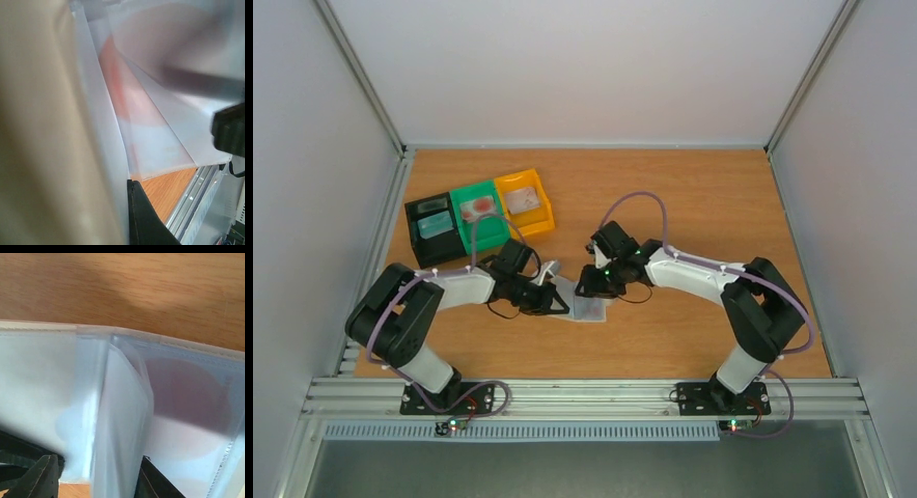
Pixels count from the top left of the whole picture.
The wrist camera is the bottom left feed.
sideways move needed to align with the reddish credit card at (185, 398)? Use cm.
right: 4.5
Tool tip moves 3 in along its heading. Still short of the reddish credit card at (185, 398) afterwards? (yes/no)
no
